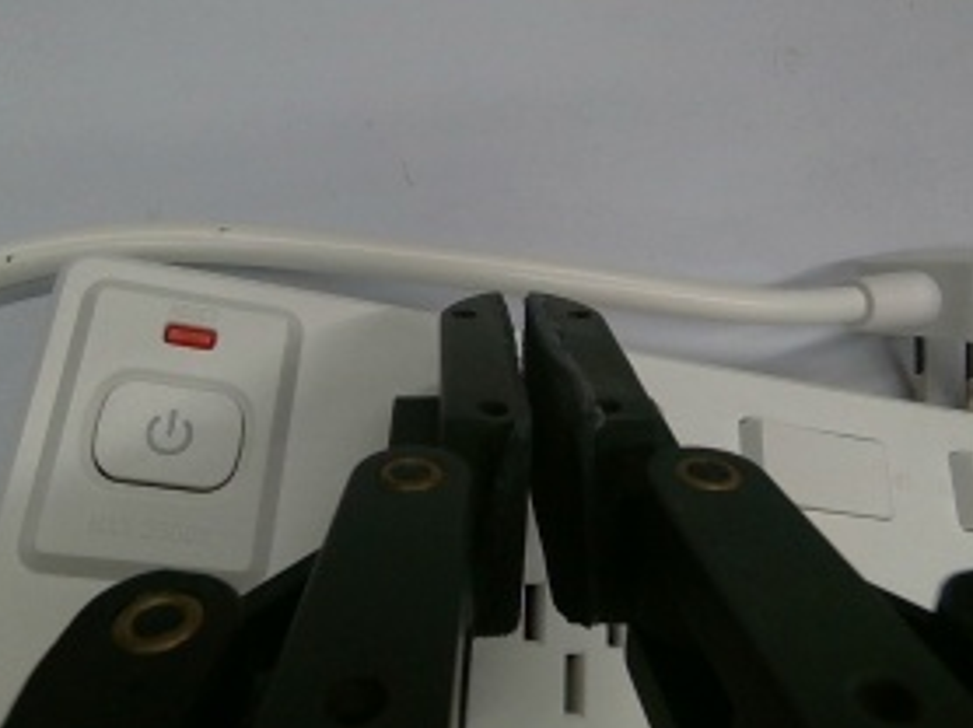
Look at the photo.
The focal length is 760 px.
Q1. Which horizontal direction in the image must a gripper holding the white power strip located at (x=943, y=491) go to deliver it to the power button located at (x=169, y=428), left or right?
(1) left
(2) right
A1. (1) left

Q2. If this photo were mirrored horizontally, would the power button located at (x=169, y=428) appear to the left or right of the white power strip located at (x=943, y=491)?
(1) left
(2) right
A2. (2) right

